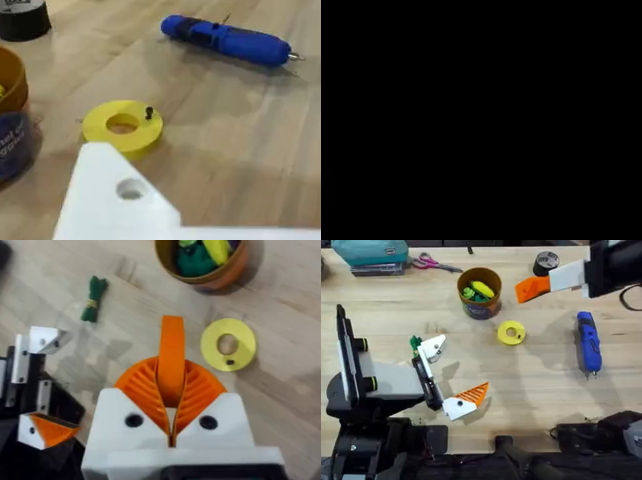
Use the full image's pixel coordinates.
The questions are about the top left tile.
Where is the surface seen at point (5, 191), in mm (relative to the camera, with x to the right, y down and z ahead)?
(-146, 68, 363)

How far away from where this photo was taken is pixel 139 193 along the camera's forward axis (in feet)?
0.453

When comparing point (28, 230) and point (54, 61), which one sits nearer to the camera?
point (28, 230)

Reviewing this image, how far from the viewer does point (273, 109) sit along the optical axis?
466 millimetres

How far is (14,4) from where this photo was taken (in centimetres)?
59.7

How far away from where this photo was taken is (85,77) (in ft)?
1.692

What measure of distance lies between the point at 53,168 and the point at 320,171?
0.276 m

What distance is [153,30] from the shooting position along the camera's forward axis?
24.83 inches

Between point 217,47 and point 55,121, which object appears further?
point 217,47

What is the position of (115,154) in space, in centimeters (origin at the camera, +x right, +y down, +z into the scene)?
(-1.8, 1.4, 15.0)

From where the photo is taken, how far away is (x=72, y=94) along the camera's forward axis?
48.5 cm

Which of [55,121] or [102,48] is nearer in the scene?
[55,121]

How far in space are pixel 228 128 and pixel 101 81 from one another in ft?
0.618

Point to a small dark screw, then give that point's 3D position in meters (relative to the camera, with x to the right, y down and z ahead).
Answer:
(148, 113), at (-0.014, -0.008, 0.420)

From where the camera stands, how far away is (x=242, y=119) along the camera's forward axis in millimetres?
449

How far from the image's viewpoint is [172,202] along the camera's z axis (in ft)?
1.160

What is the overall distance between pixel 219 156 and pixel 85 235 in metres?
0.287

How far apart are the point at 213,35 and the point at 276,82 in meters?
0.117
